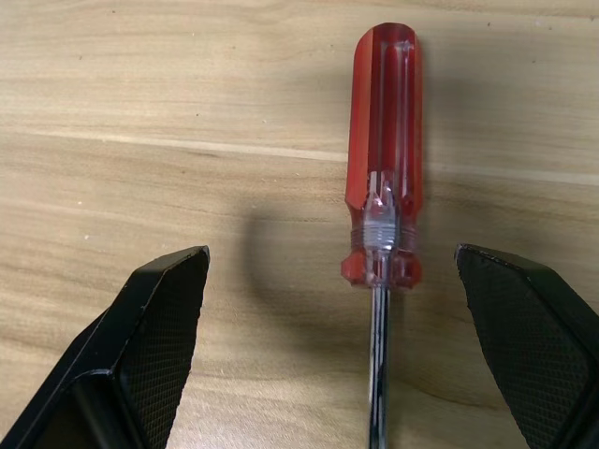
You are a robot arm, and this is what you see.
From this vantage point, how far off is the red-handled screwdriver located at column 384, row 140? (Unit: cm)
Estimated at 11.6 centimetres.
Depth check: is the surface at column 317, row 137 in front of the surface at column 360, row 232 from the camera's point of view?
Nope.
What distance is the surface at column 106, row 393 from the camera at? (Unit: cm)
Estimated at 5.8 centimetres.
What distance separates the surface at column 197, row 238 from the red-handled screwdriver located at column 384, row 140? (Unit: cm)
Around 7.2 centimetres, point to point.
